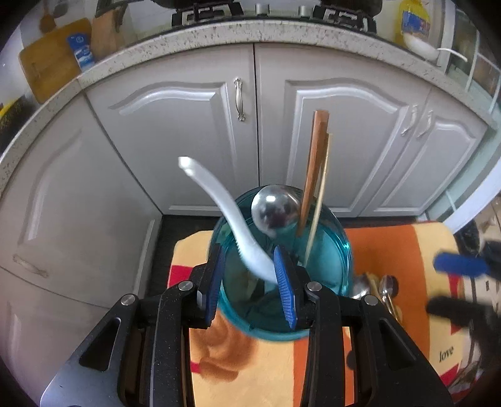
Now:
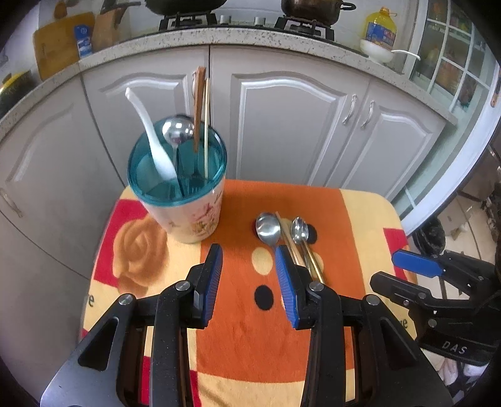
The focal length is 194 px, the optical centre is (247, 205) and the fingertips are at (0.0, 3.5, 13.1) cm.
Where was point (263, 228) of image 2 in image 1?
[356, 294]
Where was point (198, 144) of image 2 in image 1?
[303, 228]
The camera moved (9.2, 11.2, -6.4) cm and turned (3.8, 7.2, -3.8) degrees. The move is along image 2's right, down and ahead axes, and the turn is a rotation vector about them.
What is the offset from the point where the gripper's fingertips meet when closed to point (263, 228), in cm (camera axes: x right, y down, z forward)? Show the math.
Same point in image 1: (356, 294)
Lens distortion: too large to triangulate
Depth ≈ 28.8 cm
Right of the camera = (x − centre x) × depth / focal length = (263 − 247) × 28.8 / 194 = 2.4 cm
Down from the camera = (y − centre y) × depth / focal length = (228 − 205) × 28.8 / 194 = 3.4 cm
From the fingertips = (right, down, depth) − fingertips = (2.4, 3.4, 28.8) − (0.0, 3.5, 13.1) = (2.4, -0.1, 15.7) cm
If I closed now, would that point be between the fingertips? no
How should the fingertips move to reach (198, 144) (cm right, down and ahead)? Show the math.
Same point in image 1: (303, 228)
Lens distortion: small
Without the rotation = (303, 228) rotated by (-3.8, -7.2, 3.8) degrees = (276, 243)
Shift in y = 243 − 144 = 99 px
Pixels from centre = 243 − 205 = 38 px
Depth = (focal length × move down − pixels from centre × move ahead) / shift = (194 × 11.2 − 38 × (-6.4)) / 99 = (2172.8 − (-243.2)) / 99 = 2416 / 99 = 24.4 cm
Right of the camera ≈ -6.6 cm
Down from the camera ≈ -8.1 cm
From the fingertips = (right, down, depth) − fingertips = (-6.6, -8.1, 24.4) − (0.0, 3.5, 13.1) = (-6.6, -11.6, 11.3) cm
If I closed now, would that point be between the fingertips? no
